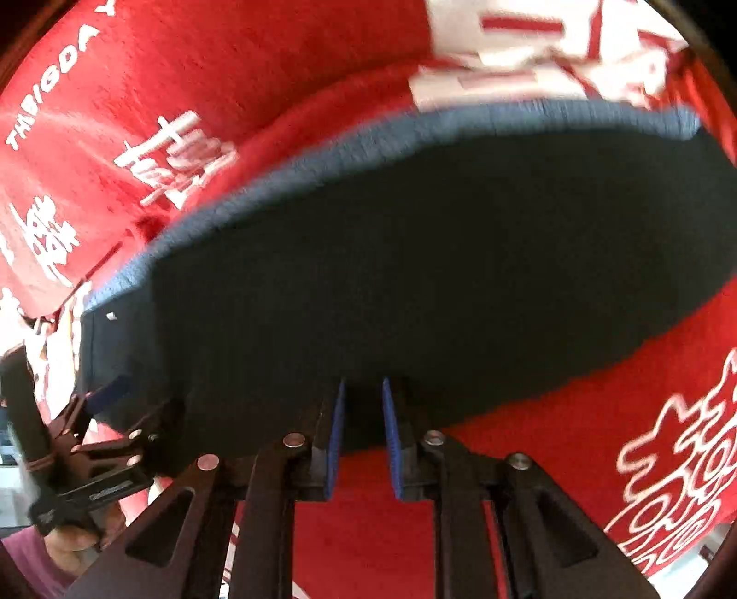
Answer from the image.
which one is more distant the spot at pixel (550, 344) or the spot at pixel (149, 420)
spot at pixel (149, 420)
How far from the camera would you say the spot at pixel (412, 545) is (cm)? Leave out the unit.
10.9
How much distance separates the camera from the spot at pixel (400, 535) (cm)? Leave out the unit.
11.3
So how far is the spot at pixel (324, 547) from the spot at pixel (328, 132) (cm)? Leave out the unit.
29.1
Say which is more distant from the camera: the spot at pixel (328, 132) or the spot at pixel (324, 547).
spot at pixel (328, 132)
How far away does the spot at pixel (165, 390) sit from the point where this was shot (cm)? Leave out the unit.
18.2
